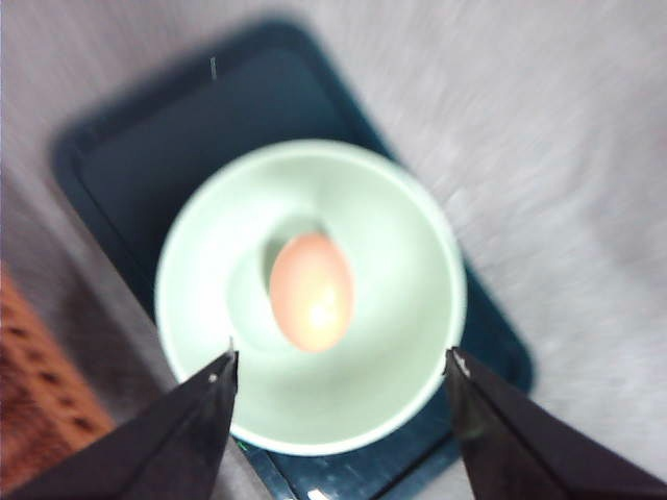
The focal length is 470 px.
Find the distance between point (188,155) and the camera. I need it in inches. ~10.6 in.
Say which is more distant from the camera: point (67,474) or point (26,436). Point (26,436).
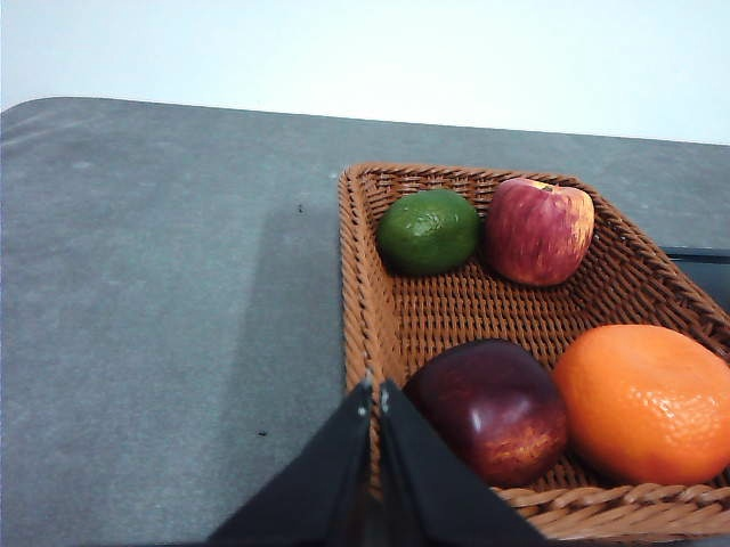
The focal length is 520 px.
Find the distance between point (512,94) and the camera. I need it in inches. ~27.9 in.
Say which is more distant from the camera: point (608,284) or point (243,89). Point (243,89).
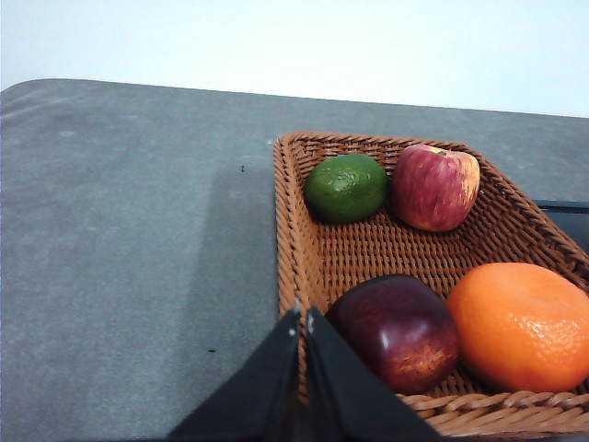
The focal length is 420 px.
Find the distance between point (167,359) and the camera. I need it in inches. ~9.8 in.
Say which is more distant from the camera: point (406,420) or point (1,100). Point (1,100).
